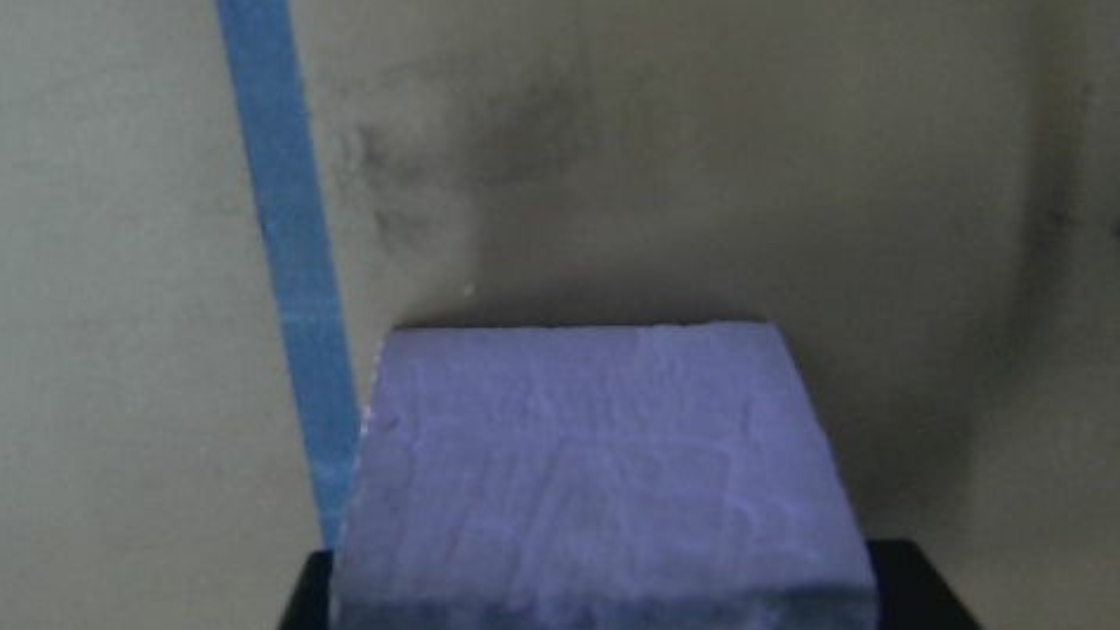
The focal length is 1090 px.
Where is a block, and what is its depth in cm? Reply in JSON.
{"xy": [597, 529], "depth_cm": 12.3}
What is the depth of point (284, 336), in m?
0.17
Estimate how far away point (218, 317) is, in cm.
17.1
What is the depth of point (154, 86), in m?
0.16
